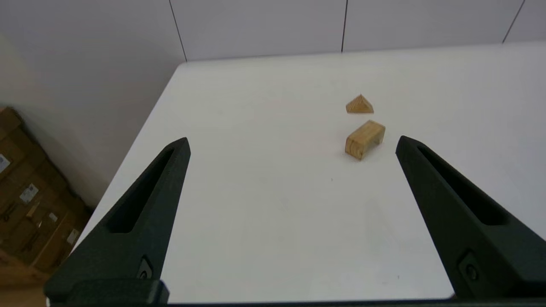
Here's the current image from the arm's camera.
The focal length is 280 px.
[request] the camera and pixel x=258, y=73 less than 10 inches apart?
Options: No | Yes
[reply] No
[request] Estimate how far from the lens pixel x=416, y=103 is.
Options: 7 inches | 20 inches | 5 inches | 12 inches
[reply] 20 inches
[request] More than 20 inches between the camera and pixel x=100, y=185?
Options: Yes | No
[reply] Yes
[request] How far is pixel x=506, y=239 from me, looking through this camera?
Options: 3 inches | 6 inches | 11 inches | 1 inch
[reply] 3 inches
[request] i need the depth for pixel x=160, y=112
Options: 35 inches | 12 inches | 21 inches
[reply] 21 inches
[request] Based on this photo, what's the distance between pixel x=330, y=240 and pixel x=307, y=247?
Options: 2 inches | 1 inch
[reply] 1 inch
